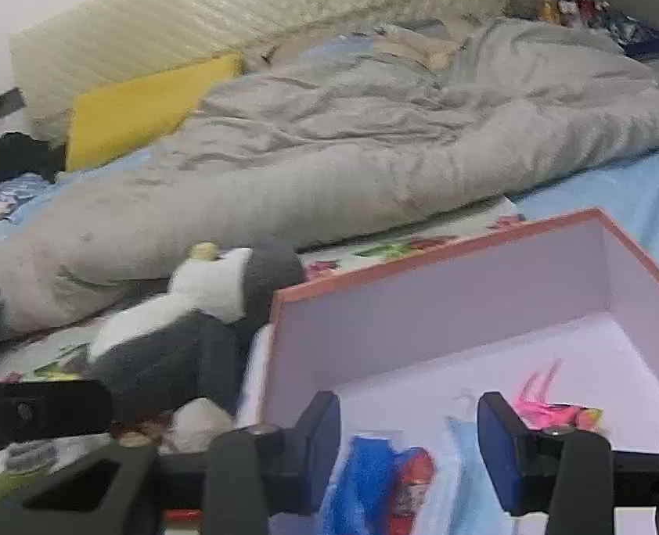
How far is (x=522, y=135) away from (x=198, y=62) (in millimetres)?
1442

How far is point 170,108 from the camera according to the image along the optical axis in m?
1.764

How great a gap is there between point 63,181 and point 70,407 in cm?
177.1

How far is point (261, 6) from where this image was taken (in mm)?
1851

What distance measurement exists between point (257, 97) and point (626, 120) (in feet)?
2.421

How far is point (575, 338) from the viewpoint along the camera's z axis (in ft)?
1.676

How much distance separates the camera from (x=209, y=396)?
54.8 centimetres

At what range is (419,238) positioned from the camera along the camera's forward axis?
0.738 meters

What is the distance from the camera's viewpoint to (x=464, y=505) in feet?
1.238

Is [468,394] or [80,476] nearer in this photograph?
[80,476]

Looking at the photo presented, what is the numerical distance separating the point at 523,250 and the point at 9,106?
220.4 centimetres

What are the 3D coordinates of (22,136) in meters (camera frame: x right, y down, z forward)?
(-1.152, -0.475, 1.907)

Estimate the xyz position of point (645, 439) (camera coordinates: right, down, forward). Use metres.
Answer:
(0.238, 0.134, 0.384)

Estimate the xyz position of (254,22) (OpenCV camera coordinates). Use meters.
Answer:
(-0.276, -0.840, 1.874)

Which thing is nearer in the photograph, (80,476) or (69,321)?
(80,476)

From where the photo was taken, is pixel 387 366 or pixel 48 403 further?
pixel 387 366

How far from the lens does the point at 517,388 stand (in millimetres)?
487

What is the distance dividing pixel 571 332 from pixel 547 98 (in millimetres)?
527

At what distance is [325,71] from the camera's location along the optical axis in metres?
1.179

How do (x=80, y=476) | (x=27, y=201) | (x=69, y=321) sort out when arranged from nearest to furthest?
(x=80, y=476)
(x=69, y=321)
(x=27, y=201)

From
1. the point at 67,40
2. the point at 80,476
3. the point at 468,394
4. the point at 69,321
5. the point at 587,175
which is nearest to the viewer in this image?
the point at 80,476

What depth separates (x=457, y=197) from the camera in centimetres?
76.4

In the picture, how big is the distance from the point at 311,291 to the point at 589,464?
17.66 inches
